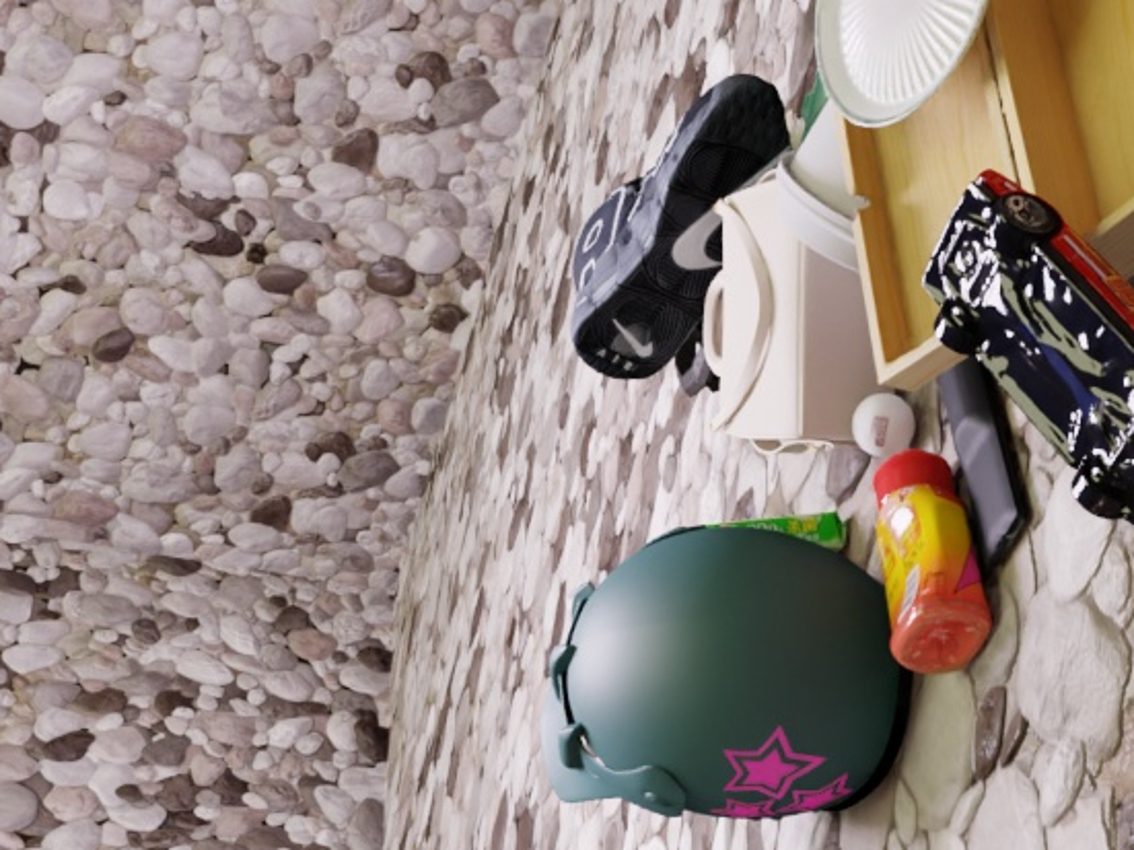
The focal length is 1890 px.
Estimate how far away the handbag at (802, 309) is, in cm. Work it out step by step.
Opposite edges: (769, 173), (812, 445)
True size across the line of sight: about 19.0 cm
Size in the image = sqrt((812 - 769)^2 + (445 - 173)^2) = 275 px
Distance = focal length * true size / size in the image = 1890 * 19.0 / 275 = 130.6 cm
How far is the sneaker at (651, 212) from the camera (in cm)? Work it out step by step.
Opposite edges: (739, 73), (604, 376)
True size across the line of sight: about 25.1 cm
Size in the image = sqrt((739 - 604)^2 + (376 - 73)^2) = 332 px
Distance = focal length * true size / size in the image = 1890 * 25.1 / 332 = 142.9 cm
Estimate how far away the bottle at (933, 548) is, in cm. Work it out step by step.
Opposite edges: (917, 448), (946, 672)
True size across the line of sight: about 12.9 cm
Size in the image = sqrt((946 - 917)^2 + (672 - 448)^2) = 226 px
Distance = focal length * true size / size in the image = 1890 * 12.9 / 226 = 107.9 cm
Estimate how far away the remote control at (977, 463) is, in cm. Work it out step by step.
Opposite edges: (958, 364), (1010, 552)
True size across the line of sight: about 11.1 cm
Size in the image = sqrt((1010 - 958)^2 + (552 - 364)^2) = 195 px
Distance = focal length * true size / size in the image = 1890 * 11.1 / 195 = 107.6 cm
